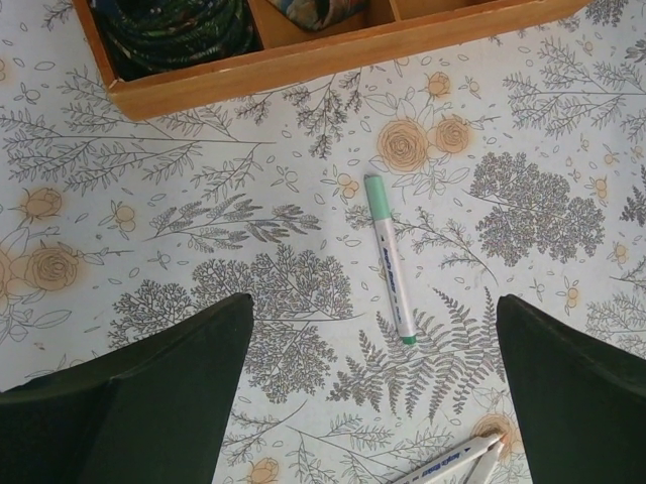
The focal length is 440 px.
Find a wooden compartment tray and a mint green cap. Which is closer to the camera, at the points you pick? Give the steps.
Wooden compartment tray: at (402, 27), depth ~ 26.9 cm
Mint green cap: at (378, 202), depth ~ 30.7 cm
Compare the depths: 26.9 < 30.7
Closer: wooden compartment tray
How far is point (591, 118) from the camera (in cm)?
36.5
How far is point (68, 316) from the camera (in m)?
0.262
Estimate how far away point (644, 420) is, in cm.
6.6
